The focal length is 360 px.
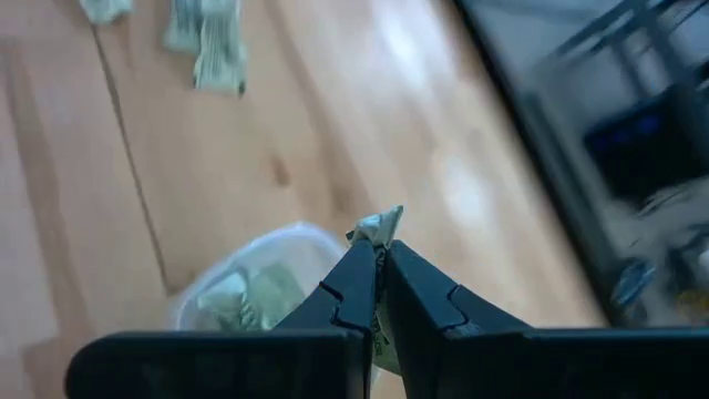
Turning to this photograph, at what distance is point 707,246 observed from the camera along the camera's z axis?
2.326m

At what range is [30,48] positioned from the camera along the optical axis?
0.189 m

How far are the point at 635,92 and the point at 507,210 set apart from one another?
2849mm

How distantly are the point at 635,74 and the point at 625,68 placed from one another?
10.1cm

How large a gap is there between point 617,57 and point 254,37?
3.197 meters

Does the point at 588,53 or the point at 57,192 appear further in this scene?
the point at 588,53

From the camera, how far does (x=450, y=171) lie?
0.319m

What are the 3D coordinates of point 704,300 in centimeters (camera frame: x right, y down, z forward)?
(229.8, 67.4, 233.4)

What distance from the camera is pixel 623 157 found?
216.3 centimetres

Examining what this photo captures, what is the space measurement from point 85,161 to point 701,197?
3416 millimetres

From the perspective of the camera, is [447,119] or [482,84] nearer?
[447,119]

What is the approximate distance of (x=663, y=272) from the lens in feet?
7.371

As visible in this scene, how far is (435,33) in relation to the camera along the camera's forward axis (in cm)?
38.2

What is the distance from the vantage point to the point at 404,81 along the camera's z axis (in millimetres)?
331

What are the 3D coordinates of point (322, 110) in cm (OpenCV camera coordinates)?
(-2.1, -6.6, 27.2)

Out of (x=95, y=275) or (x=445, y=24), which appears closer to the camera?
(x=95, y=275)

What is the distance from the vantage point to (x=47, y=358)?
0.153 metres
